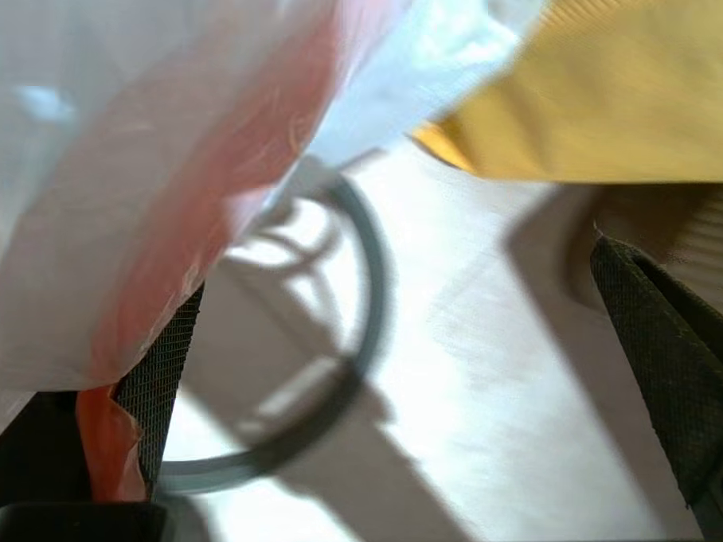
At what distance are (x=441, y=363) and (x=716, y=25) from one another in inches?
13.02

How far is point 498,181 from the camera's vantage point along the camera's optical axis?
1.423 feet

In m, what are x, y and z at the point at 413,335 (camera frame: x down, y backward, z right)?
(0.054, -0.437, 0.044)

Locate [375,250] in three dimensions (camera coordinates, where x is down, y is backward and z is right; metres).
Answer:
(-0.016, -0.396, 0.010)

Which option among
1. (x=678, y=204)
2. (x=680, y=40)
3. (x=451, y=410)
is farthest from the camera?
(x=451, y=410)

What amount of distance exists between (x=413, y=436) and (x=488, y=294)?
0.473ft

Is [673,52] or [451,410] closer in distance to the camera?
[673,52]

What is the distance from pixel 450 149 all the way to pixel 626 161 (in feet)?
0.350

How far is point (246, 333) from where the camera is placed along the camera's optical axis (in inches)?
14.46

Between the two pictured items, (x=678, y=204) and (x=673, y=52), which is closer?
(x=673, y=52)

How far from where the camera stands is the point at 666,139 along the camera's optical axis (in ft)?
0.812

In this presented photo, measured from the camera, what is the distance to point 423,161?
39.5 centimetres

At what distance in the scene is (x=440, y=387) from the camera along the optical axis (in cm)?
46.4

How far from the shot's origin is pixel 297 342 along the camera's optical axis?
0.387 metres

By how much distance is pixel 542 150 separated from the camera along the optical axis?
293mm

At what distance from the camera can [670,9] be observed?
7.09 inches

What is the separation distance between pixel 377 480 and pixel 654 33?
396mm

